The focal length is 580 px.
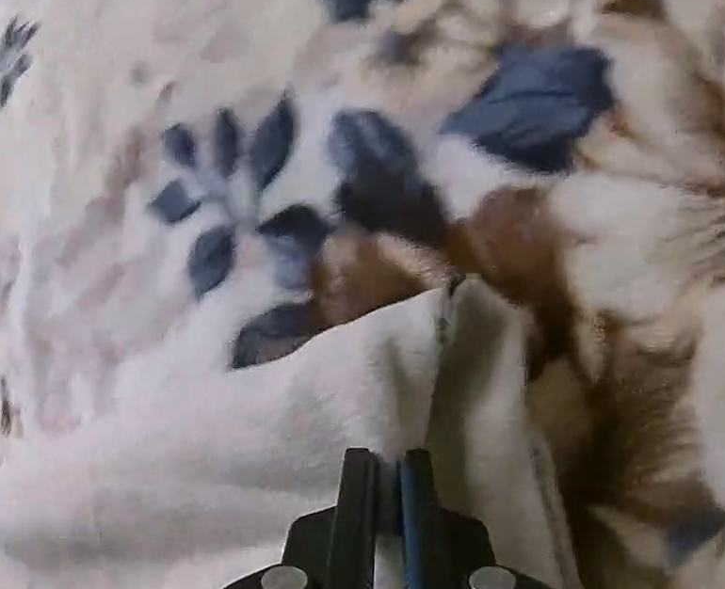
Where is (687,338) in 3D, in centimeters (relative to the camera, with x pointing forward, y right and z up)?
(13.2, 8.3, -1.1)

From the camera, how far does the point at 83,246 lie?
9.40 inches

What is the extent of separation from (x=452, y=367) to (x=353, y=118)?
0.09m

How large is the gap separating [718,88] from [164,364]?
21.0 centimetres

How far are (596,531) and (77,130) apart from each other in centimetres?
26.4

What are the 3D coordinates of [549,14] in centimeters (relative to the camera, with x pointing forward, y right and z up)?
(15.4, 5.5, 8.5)

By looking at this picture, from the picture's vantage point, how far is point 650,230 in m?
0.14

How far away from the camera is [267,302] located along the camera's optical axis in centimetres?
19.4

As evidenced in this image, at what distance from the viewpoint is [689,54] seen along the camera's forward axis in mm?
134

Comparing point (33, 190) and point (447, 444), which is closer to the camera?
point (447, 444)

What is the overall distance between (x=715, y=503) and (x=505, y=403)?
0.06 metres

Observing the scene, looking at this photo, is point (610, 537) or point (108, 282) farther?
point (108, 282)

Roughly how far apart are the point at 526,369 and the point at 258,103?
131mm

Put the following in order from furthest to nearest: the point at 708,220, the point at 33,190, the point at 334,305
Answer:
the point at 33,190 > the point at 334,305 > the point at 708,220

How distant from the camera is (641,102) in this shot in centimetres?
14.1

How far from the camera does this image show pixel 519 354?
143mm

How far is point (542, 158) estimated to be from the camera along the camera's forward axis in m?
0.15

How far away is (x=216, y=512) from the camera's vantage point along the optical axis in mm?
157

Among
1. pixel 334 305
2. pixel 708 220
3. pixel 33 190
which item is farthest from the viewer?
pixel 33 190

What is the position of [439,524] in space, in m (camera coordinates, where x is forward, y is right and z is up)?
(0.094, 0.013, -0.039)

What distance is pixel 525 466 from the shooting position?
135 mm

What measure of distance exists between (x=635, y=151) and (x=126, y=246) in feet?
0.63

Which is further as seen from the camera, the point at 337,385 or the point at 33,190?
the point at 33,190
